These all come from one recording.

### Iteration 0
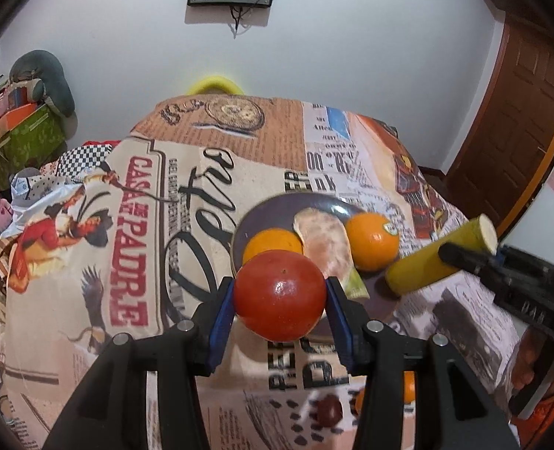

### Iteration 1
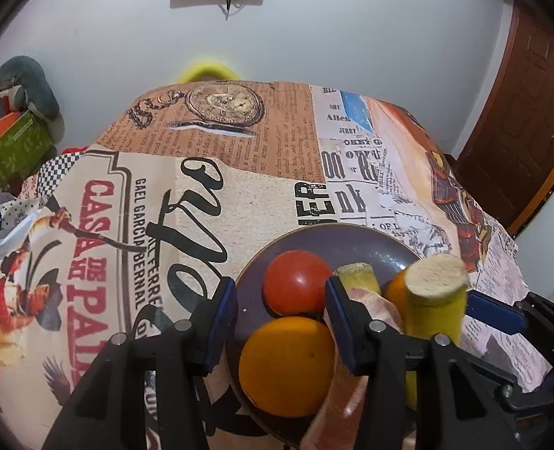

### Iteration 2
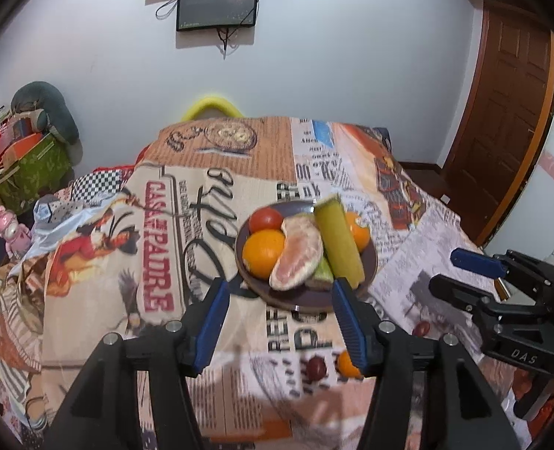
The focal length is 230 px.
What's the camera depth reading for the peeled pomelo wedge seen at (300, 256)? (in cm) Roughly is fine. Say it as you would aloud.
Twenty-four centimetres.
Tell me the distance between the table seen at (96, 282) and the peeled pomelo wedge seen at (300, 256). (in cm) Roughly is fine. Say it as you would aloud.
Twenty-five centimetres.
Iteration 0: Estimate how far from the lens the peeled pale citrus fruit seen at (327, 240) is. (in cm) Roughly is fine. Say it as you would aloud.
Nineteen centimetres.
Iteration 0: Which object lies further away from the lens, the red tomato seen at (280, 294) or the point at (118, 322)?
The point at (118, 322).
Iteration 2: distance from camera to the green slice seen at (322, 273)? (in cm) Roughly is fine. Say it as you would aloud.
Twenty-five centimetres.
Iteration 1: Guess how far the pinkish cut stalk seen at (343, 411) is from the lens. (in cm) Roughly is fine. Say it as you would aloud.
Eight centimetres.
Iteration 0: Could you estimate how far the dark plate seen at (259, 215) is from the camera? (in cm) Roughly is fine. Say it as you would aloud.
Twenty-six centimetres.
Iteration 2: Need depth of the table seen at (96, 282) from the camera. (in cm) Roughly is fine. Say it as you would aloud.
Twenty-one centimetres.
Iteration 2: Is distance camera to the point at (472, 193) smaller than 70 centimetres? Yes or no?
No.
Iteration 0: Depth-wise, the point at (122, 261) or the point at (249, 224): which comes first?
The point at (122, 261).
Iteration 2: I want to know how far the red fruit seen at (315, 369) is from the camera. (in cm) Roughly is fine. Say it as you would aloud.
Nineteen centimetres.
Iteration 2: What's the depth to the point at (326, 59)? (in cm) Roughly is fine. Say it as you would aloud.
One hundred five centimetres.
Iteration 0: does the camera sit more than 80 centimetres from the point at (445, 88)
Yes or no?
Yes.
